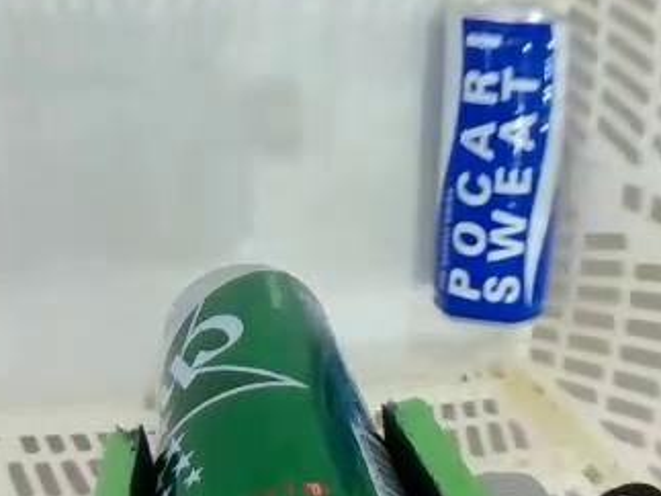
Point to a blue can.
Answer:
[494, 171]

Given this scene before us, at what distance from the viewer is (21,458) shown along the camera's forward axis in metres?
0.285

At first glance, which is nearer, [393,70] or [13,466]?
[13,466]

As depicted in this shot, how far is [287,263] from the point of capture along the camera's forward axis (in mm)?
332

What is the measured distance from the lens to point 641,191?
269 millimetres

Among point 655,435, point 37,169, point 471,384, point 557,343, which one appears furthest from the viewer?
point 471,384

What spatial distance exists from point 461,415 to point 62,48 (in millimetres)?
241

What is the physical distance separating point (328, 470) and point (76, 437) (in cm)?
22.4

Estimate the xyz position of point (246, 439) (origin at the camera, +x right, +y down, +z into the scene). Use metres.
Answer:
(-0.014, 0.033, 0.123)

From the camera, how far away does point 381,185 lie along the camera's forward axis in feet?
1.092

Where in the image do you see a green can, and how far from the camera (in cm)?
(269, 429), 12.4 cm

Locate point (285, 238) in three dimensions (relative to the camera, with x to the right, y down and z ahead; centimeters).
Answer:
(-2.0, -0.4, 32.9)

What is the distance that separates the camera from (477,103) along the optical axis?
294 millimetres

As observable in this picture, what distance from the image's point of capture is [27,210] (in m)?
0.294

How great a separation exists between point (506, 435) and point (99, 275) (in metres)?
0.197

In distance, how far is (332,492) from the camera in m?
0.108

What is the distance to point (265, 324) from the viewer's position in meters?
0.167

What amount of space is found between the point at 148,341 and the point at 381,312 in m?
0.111

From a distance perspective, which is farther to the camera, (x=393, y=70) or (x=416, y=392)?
(x=416, y=392)
